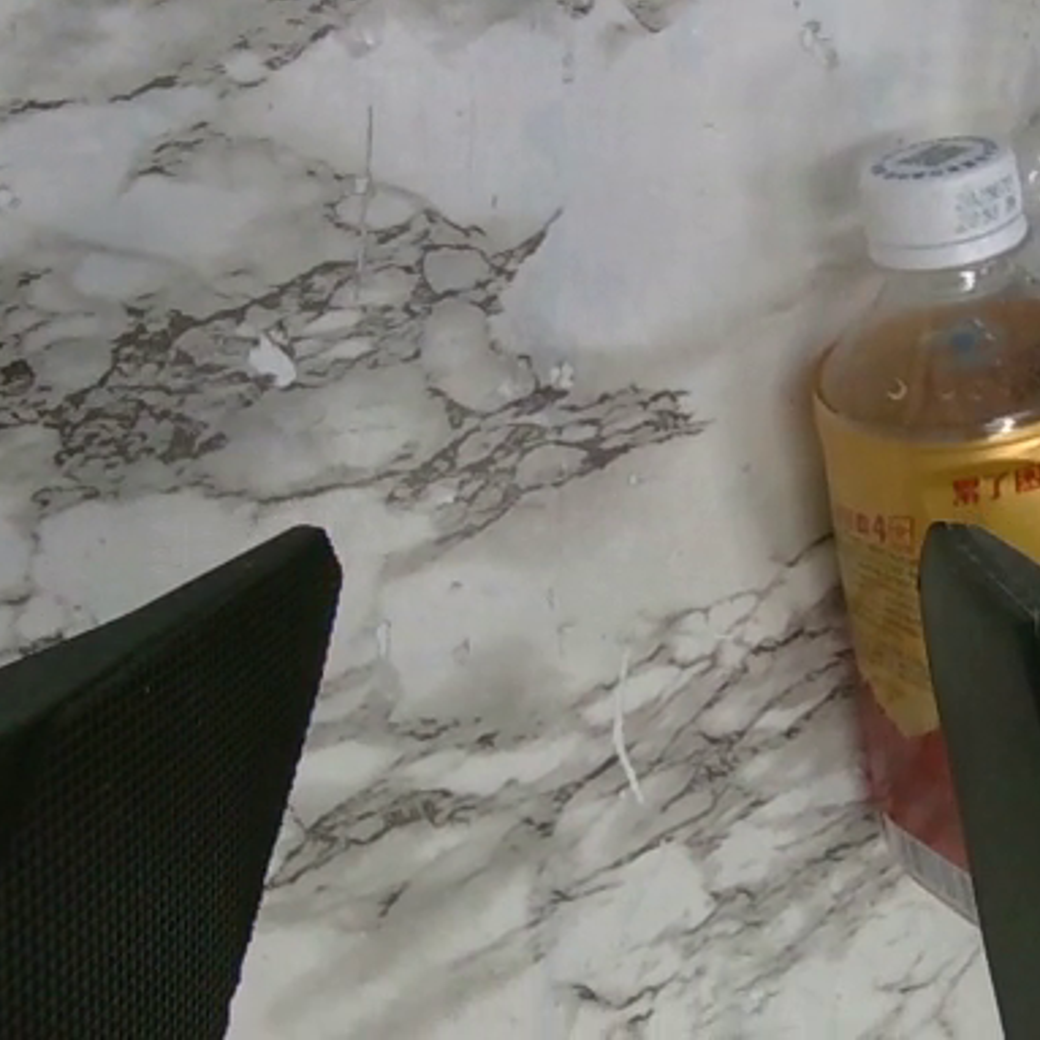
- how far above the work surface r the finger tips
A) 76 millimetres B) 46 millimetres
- A)
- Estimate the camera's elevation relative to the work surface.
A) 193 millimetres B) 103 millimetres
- A)
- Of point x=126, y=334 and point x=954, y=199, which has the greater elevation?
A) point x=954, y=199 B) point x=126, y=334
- A)
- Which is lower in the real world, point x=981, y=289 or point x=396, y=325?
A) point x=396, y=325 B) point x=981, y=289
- A)
